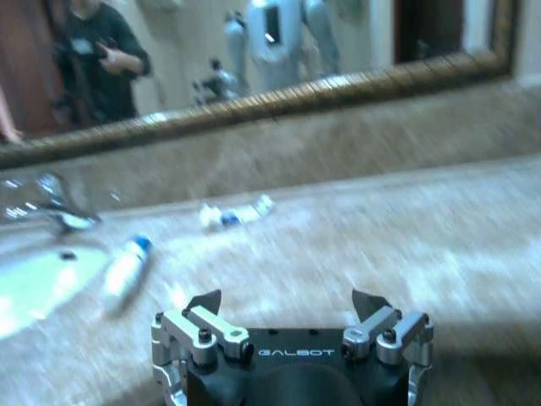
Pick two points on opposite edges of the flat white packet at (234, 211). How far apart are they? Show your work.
Real size: about 15.9 cm
Edge pixels: (198, 217), (273, 206)
Size in pixels = sqrt((273 - 198)^2 + (217 - 206)^2) = 76 px
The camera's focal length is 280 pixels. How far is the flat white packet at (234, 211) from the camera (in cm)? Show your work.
Distance = focal length * real size / size in pixels = 280 * 15.9 / 76 = 58.6 cm
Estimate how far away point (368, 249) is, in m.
0.414
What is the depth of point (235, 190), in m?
0.697
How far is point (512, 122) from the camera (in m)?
0.565
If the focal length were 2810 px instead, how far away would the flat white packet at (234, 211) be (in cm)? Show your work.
Distance = focal length * real size / size in pixels = 2810 * 15.9 / 76 = 587.9 cm
